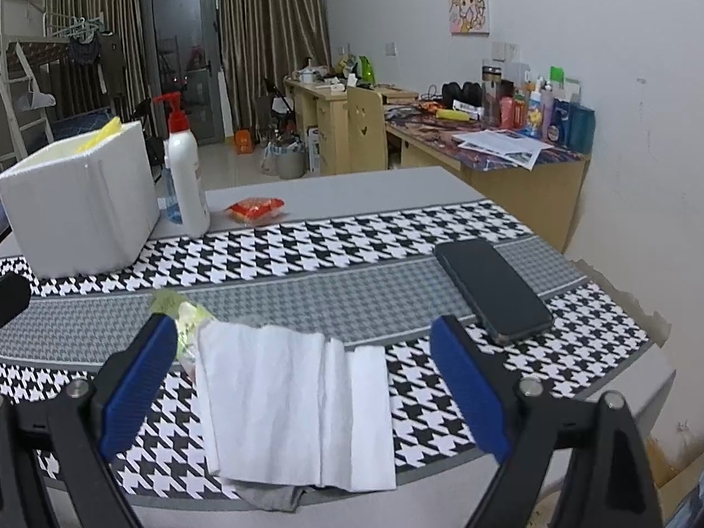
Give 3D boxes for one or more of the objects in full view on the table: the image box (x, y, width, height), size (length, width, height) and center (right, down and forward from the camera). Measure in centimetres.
- white cloth: [195, 320, 201, 172]; [13.2, 10.5, 5.2]; [-3.6, 9.8, 20.9] cm

